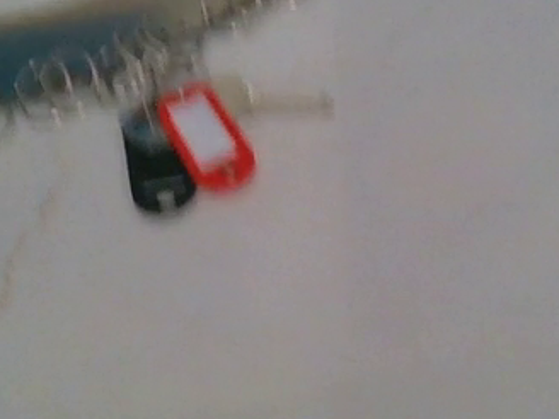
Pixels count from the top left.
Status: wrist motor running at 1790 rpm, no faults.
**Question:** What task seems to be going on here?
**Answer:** Possibly handling or sorting tagged keys

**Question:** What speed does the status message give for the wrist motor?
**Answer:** 1790 rpm

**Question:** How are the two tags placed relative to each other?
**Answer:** The red tag is to the right of the black tag and partly overlaps it.

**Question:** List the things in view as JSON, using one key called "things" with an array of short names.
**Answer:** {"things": ["red tag with white label", "black tag", "key", "metal rings", "pale surface"]}

**Question:** i need the depth for the red key at (207, 137)
Report lengths in centimeters. No need to be exact. Number only.
**Answer:** 23

**Question:** Distance of the spot at pixel (455, 179) from the lens, in centimeters? No need to be exact. Number only.
**Answer:** 21

